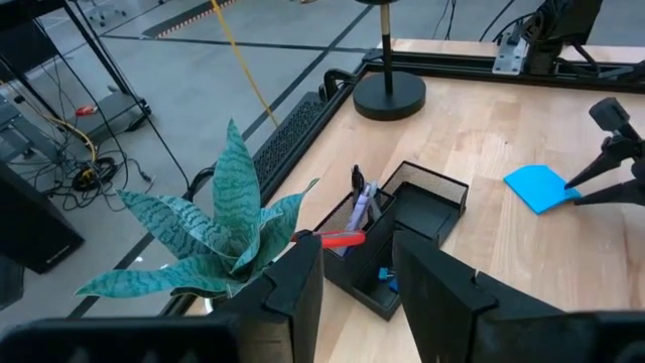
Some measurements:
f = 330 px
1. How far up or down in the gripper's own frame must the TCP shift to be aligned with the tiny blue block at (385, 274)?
201 mm down
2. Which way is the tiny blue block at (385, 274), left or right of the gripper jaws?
right
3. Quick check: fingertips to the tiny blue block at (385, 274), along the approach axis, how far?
264 mm
